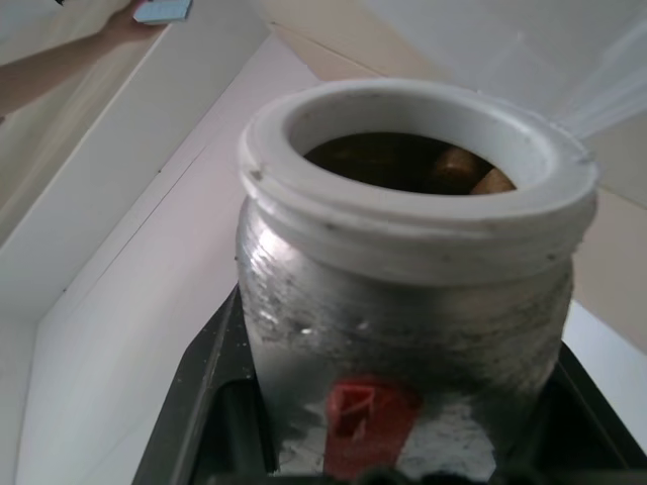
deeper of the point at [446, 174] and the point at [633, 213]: the point at [633, 213]
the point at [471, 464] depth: 6.3 cm
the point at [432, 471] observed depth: 6.3 cm
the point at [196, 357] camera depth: 6.4 cm
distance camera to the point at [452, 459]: 6.2 cm
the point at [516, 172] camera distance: 5.8 cm
